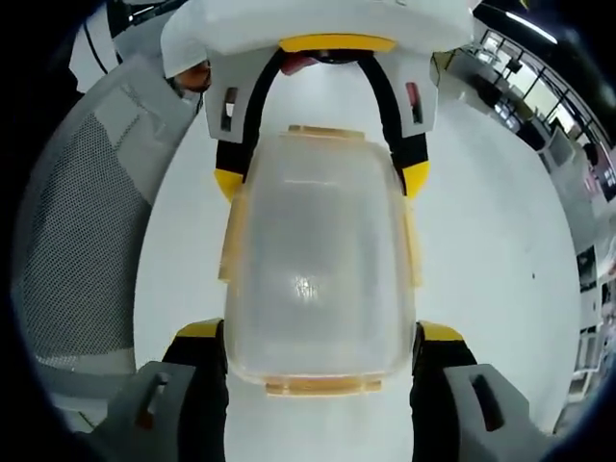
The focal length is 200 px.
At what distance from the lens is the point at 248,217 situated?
0.12 metres

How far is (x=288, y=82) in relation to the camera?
304 mm

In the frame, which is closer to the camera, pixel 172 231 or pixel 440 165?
pixel 172 231

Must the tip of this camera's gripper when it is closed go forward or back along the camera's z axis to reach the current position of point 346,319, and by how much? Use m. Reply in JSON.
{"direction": "back", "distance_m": 0.019}

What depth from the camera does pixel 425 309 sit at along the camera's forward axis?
175 mm

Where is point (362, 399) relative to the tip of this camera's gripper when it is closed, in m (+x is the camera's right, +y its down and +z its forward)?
(0.031, 0.098, 0.010)

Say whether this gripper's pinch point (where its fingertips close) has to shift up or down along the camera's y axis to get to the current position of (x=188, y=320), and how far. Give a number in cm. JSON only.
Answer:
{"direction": "down", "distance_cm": 2.6}

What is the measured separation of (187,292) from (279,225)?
0.12 metres

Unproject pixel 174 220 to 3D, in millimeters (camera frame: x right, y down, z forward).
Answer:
(-156, -14, 186)

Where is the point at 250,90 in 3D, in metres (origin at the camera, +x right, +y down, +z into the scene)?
(-0.032, -0.070, 0.079)

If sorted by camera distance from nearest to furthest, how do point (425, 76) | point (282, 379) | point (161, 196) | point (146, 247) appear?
point (425, 76) < point (282, 379) < point (146, 247) < point (161, 196)

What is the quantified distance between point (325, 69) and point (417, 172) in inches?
15.40

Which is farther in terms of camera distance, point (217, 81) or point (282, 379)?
point (282, 379)

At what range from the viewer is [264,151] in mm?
136

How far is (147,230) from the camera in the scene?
178 millimetres

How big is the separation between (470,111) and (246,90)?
633mm

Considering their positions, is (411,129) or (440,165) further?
(440,165)

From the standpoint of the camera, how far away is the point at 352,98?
295mm

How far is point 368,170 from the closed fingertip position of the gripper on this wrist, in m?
0.10

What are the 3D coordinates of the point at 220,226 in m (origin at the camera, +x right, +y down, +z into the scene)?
(-0.095, -0.007, 0.188)

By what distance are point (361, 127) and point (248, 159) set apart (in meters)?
0.21

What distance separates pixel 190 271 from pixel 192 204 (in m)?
0.07

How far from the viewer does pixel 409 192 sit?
137 mm

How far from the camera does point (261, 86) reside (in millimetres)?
83

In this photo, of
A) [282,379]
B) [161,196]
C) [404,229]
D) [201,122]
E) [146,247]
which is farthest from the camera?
[201,122]

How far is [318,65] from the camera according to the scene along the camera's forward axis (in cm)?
34.8

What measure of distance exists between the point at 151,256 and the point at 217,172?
140 millimetres
